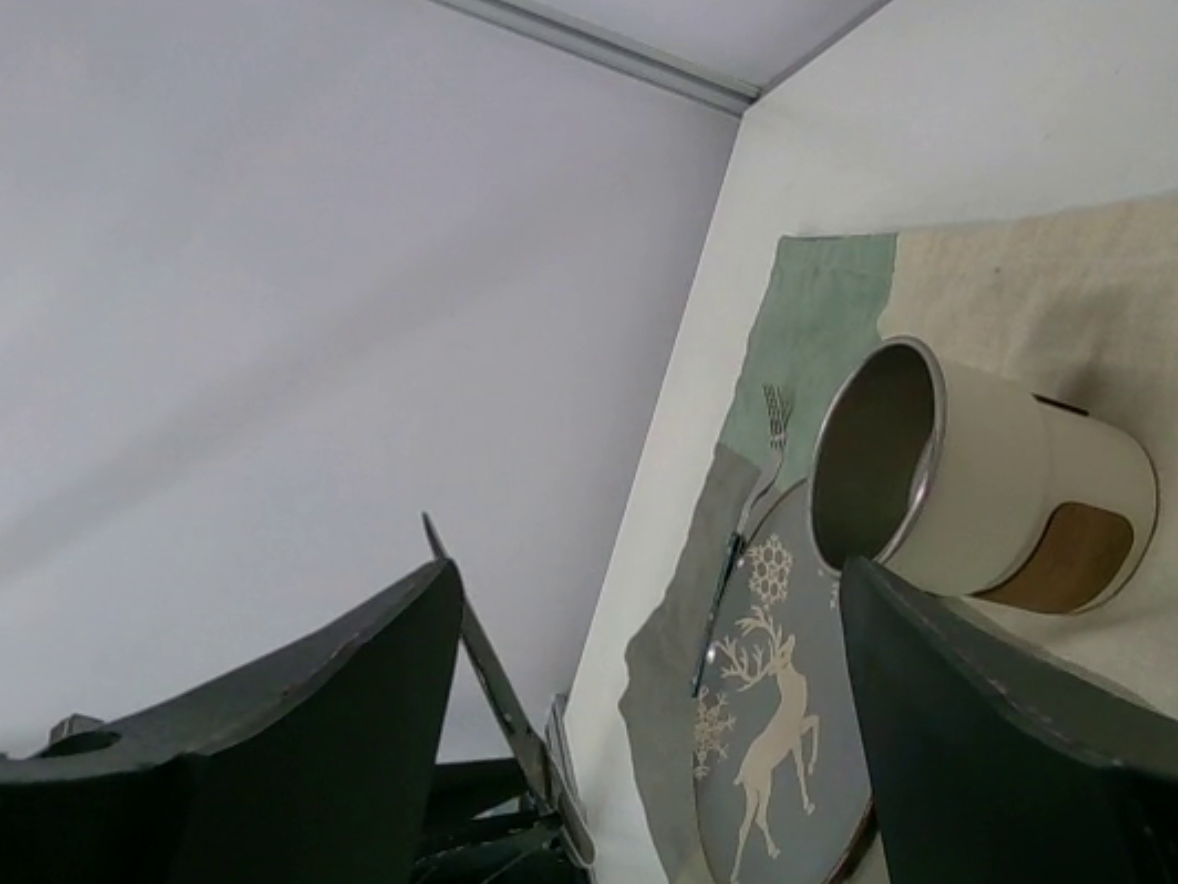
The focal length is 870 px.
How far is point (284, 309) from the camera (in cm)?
92.0
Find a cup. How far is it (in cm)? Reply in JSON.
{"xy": [970, 484], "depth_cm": 23.4}
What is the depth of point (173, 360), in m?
0.91
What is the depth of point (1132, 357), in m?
0.27
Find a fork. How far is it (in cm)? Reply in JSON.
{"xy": [778, 399], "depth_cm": 57.3}
